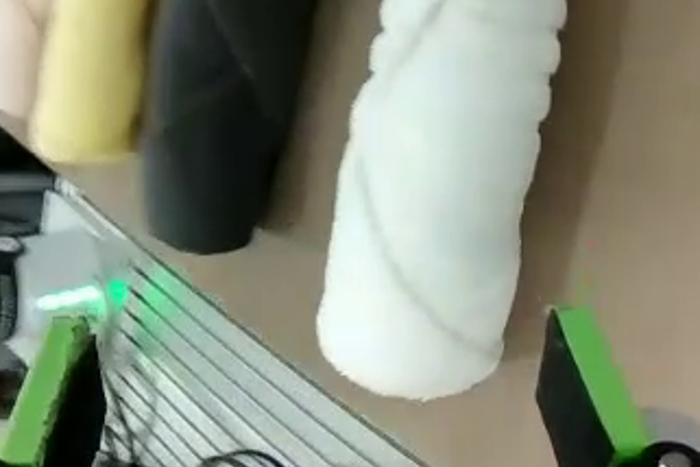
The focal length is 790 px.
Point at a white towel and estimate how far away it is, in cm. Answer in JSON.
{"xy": [450, 108], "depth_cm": 30.6}
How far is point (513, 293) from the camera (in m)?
0.34
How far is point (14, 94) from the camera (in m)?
0.69
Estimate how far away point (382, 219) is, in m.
0.32
